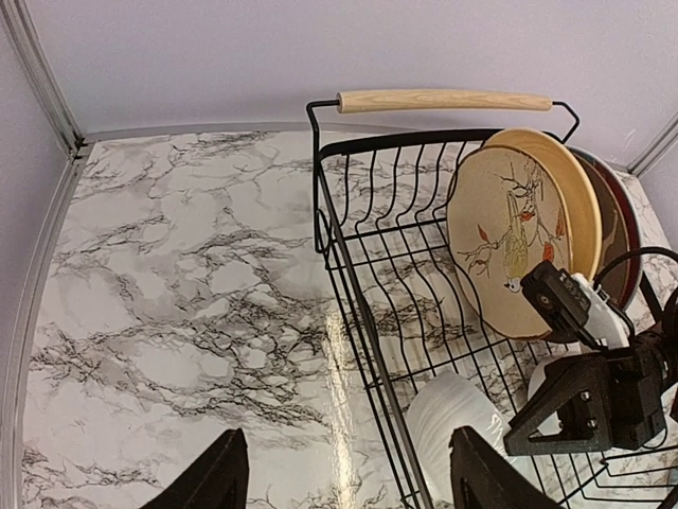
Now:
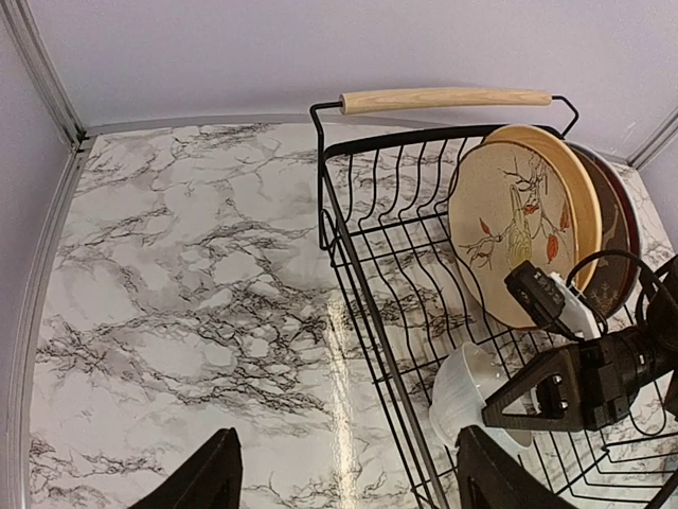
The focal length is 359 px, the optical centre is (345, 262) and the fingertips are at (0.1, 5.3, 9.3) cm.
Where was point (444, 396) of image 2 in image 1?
[442, 410]
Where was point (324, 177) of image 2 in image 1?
[319, 176]
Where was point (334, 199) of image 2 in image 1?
[328, 200]
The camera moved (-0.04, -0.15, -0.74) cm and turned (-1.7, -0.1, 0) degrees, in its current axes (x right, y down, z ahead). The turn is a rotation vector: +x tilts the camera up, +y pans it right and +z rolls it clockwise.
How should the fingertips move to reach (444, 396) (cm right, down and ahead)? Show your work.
Same point in image 1: (442, 410)
Lens distortion: too large to triangulate
Depth ≈ 27.9 cm
Right of the camera ≈ 8.3 cm
Down from the camera ≈ 11.2 cm
Offset = (right, down, depth) − fingertips = (8.3, 11.2, 27.9) − (0.1, 5.3, 9.3) = (8.2, 5.9, 18.6) cm
Would the fingertips close on that exact spot? no
